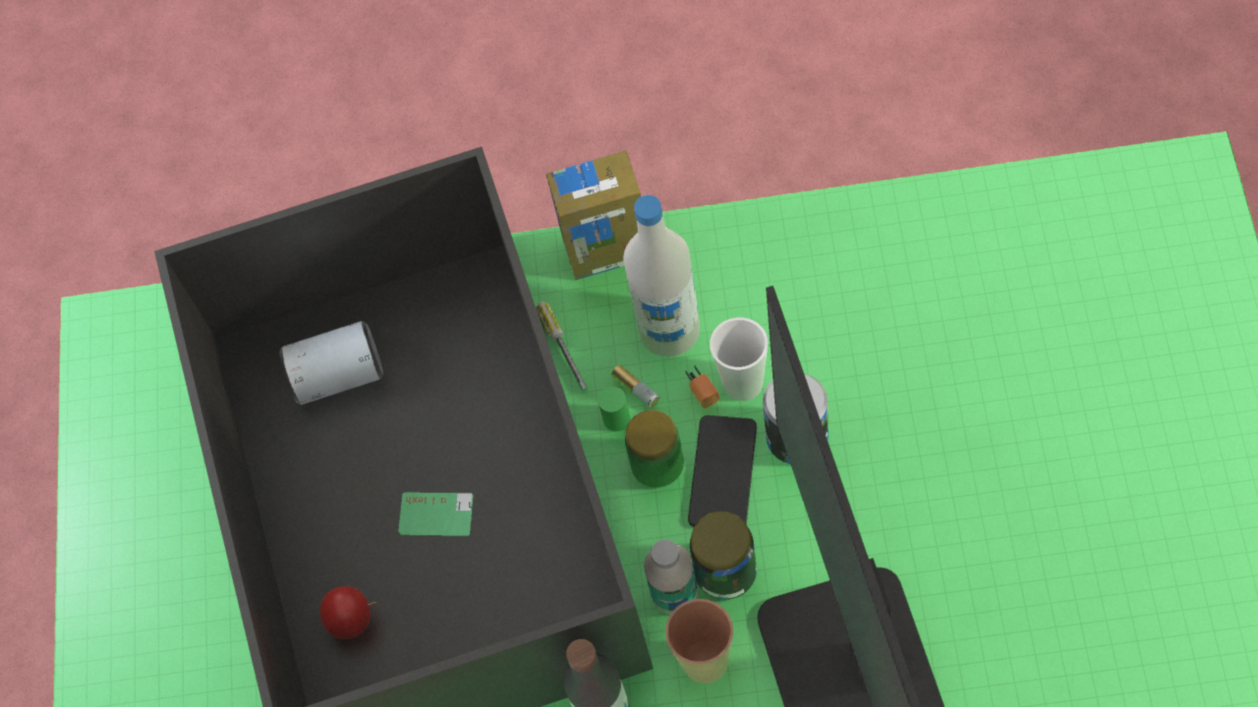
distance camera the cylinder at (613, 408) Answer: 2.41 m
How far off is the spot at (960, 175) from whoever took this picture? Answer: 2.57 m
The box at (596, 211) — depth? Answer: 2.42 m
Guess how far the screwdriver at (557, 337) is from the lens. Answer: 2.51 m
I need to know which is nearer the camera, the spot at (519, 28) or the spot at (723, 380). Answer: The spot at (723, 380)
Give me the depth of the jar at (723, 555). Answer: 2.26 m
